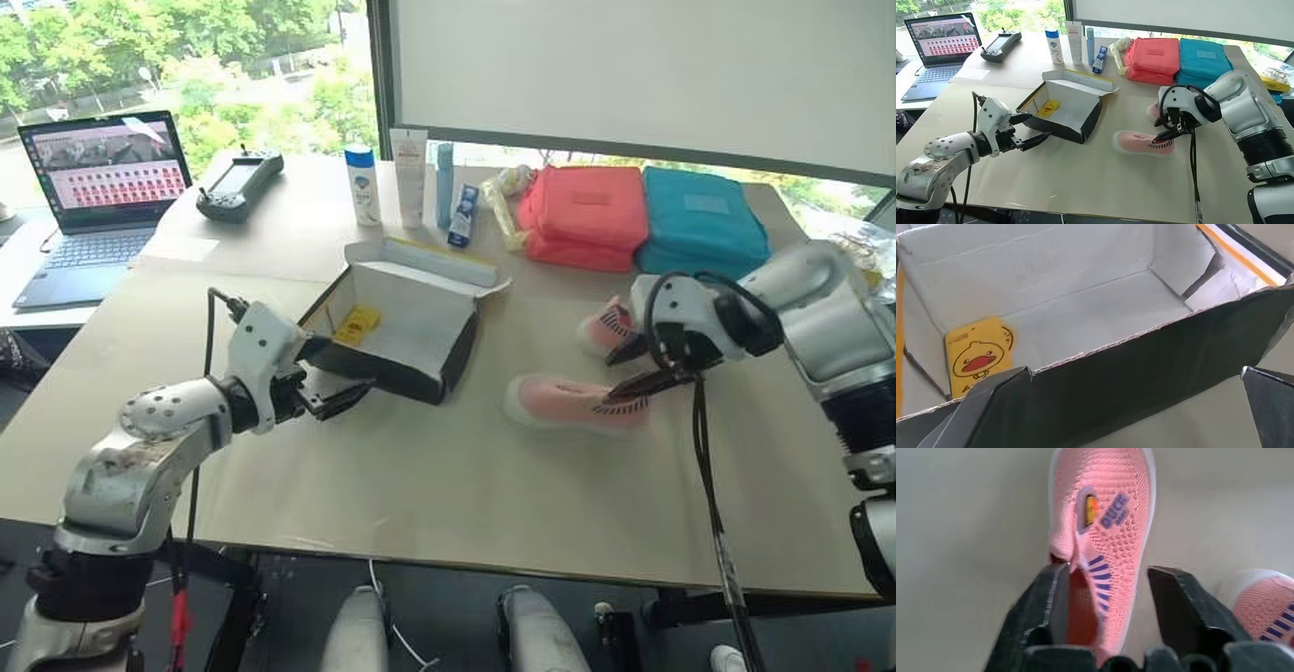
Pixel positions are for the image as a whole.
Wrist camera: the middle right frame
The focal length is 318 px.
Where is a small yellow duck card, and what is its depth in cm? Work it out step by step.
Pixel: (979, 354)
Edges: (947, 367), (1015, 340)
Size in pixels = √((1015 - 947)² + (367 - 340)²) = 73 px
Physical size ≈ 4.8 cm
Depth = focal length × physical size / size in pixels = 318 × 4.8 / 73 = 20.9 cm
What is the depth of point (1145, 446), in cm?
16.6
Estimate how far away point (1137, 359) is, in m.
0.14
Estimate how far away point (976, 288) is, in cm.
22.3
